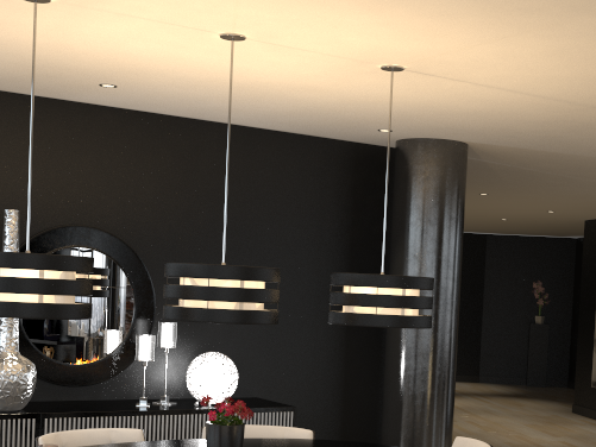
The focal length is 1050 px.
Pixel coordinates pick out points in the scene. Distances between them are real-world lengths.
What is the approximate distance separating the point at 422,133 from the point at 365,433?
2400 mm

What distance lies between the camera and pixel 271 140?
7.85m

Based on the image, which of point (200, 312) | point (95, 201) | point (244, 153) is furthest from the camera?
point (244, 153)

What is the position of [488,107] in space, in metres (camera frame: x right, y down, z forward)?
(1.15, -0.70, 6.41)

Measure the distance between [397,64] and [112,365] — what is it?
3056 mm

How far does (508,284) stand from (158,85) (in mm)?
13531

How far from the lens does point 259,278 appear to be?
4756 mm

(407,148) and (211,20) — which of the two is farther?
(407,148)

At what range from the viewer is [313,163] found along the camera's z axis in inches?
316

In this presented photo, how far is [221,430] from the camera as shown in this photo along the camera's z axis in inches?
191

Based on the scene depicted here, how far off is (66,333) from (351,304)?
102 inches

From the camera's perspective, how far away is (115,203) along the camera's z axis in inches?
285

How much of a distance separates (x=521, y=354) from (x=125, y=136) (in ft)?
42.6

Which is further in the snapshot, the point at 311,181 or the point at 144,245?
the point at 311,181

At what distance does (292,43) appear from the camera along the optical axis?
5083 mm

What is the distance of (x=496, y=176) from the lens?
998 cm

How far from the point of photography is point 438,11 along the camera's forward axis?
4341 mm

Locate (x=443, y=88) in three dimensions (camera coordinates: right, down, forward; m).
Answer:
(0.81, -0.75, 5.92)

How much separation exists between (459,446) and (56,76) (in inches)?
123

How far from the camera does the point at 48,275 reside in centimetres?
436

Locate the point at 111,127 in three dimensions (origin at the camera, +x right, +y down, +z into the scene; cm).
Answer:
(-124, -62, 725)

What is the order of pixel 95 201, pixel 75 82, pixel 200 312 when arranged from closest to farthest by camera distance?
pixel 200 312 → pixel 75 82 → pixel 95 201

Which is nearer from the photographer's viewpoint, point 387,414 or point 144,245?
point 144,245
